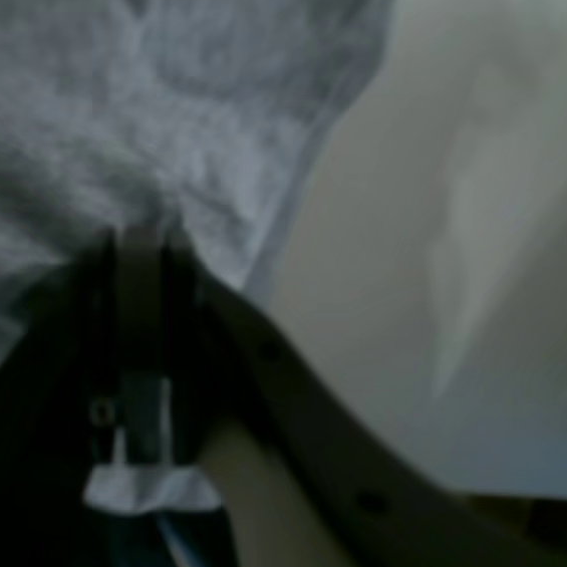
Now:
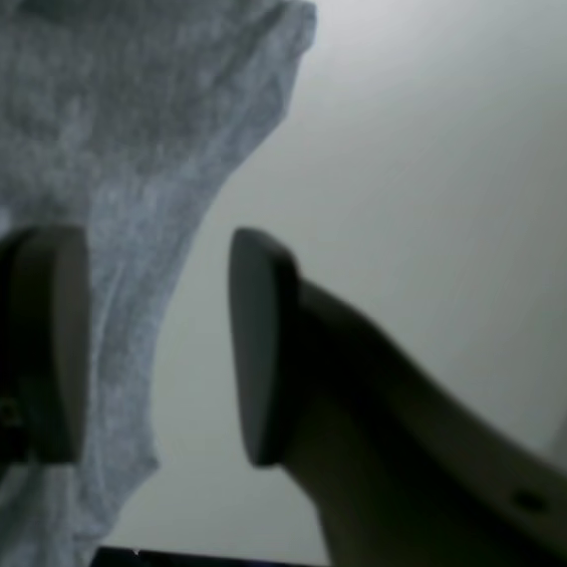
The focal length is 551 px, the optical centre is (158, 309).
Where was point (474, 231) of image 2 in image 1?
[470, 148]
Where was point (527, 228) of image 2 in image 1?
[526, 142]
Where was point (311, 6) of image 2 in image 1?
out of view
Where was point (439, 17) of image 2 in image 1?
out of view
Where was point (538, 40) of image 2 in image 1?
out of view
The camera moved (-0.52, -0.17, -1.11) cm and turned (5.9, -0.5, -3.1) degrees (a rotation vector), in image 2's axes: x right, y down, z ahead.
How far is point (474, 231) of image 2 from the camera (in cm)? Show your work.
Same point in image 1: (470, 148)
Lens distortion: small
Without the rotation = (470, 148) rotated by (-5.9, 0.5, 3.1) degrees = (476, 224)
Disparity in y = 224 − 231 = -7 px, too small to triangulate
Depth ≈ 28.2 cm
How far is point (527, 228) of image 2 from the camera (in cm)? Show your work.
Same point in image 1: (526, 142)
Lens distortion: small
Without the rotation = (526, 142) rotated by (-5.9, 0.5, 3.1) degrees = (531, 221)
Disparity in y = 221 − 228 = -7 px, too small to triangulate
Depth ≈ 30.1 cm
